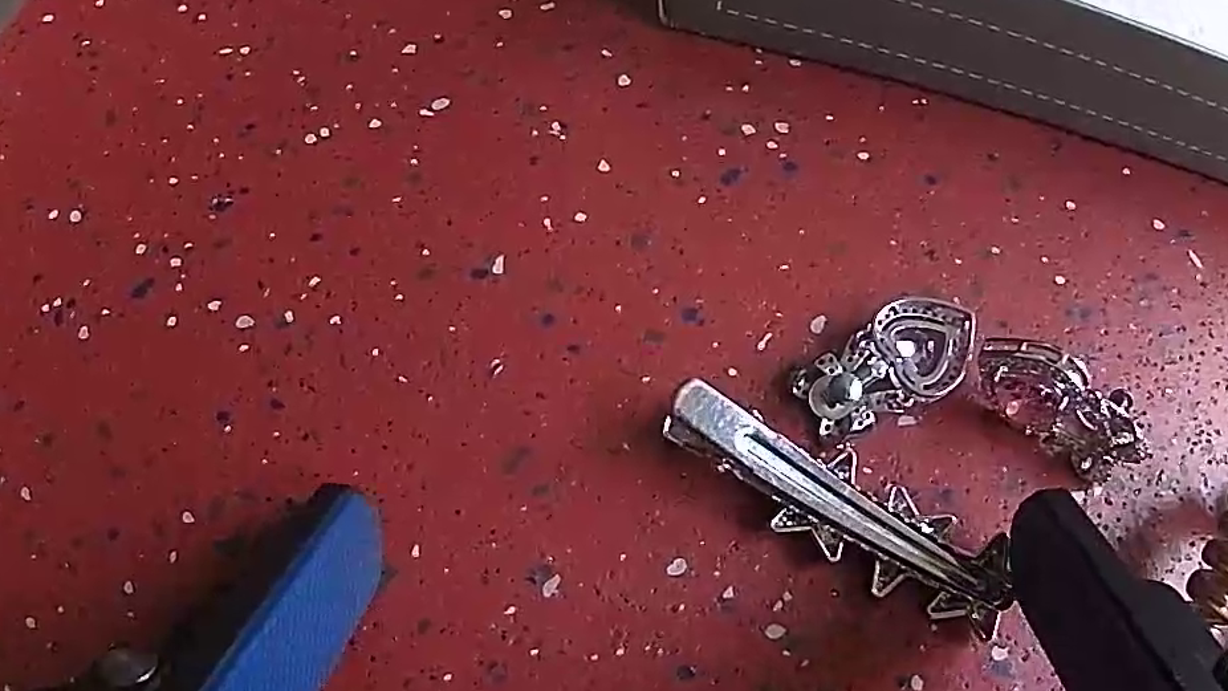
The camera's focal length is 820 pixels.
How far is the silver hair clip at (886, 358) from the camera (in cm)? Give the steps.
Real size ≈ 1.5 cm
Edge pixels: (867, 325), (914, 408)
Apparent size = √((914 - 867)² + (408 - 325)²) = 95 px
Distance from the camera = focal length · real size / apparent size = 820 · 1.5 / 95 = 12.9 cm
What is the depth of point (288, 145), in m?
0.15
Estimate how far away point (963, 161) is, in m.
0.16
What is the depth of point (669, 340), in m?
0.14
